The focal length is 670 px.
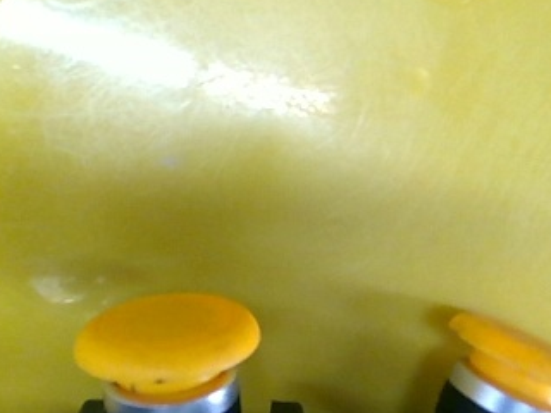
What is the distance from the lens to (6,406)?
0.556 feet

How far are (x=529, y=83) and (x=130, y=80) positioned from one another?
10.4 cm

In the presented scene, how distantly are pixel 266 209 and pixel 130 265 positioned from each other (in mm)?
38

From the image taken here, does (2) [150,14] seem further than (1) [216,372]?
Yes

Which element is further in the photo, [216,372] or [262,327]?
[262,327]

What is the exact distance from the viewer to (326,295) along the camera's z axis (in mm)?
177

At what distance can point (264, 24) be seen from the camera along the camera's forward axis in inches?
6.59

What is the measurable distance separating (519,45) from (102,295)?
12.6 centimetres

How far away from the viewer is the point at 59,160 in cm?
16.4

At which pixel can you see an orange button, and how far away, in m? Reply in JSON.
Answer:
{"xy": [169, 372], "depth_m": 0.130}

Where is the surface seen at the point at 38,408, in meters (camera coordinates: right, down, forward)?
(-0.062, 0.053, 0.171)

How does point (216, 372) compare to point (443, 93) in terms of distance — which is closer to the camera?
point (216, 372)

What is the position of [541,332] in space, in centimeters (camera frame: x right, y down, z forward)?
(7.3, 3.5, 18.6)

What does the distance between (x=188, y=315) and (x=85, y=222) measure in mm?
41

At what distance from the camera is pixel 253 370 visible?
177 millimetres

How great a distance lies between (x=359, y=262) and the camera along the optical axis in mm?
178

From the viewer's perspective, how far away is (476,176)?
0.587 feet

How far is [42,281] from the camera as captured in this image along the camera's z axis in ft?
0.549
